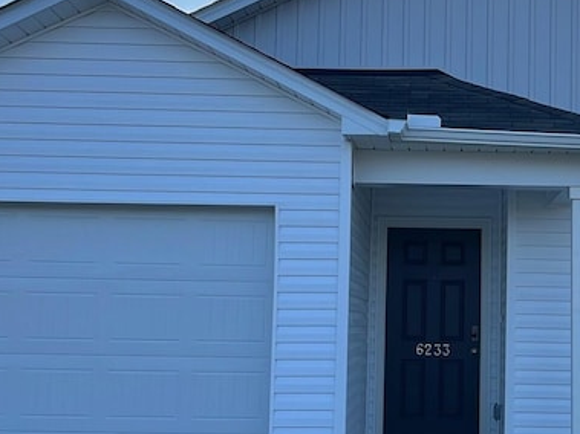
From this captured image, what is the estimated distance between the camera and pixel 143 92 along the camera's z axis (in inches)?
285

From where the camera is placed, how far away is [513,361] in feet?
27.0

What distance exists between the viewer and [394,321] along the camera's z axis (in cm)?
896

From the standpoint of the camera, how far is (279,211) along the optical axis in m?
7.07

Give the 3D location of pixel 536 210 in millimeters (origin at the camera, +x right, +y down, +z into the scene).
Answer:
(2284, -66, 8388)

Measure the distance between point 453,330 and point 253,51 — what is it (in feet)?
11.7

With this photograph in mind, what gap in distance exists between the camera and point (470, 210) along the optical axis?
8.90 meters

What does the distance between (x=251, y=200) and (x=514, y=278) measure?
273 cm

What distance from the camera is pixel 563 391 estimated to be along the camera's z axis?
8.22 m

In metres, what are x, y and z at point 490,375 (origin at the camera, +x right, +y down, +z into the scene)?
(1.92, 1.53, 8.74)

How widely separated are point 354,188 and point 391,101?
0.77 m

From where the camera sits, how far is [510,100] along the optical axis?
8.00 m

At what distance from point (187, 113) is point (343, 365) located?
2.21 meters

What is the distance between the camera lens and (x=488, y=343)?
879cm

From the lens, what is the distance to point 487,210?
349 inches

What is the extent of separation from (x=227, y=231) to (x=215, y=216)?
150mm

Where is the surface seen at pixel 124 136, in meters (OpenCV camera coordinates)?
(-1.19, -0.60, 7.28)

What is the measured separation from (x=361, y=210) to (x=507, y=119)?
1757mm
